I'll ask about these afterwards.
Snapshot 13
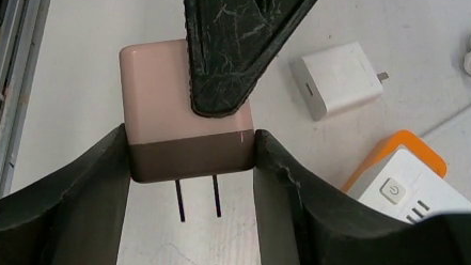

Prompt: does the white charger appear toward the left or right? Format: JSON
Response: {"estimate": "right"}

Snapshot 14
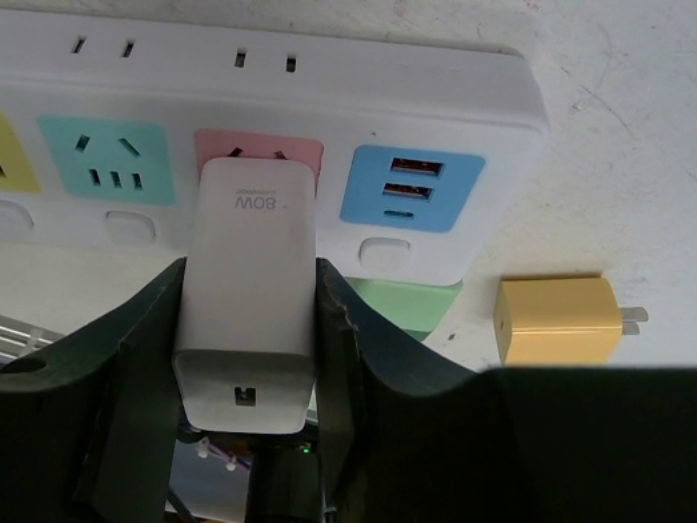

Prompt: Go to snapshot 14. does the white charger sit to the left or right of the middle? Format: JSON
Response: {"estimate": "left"}

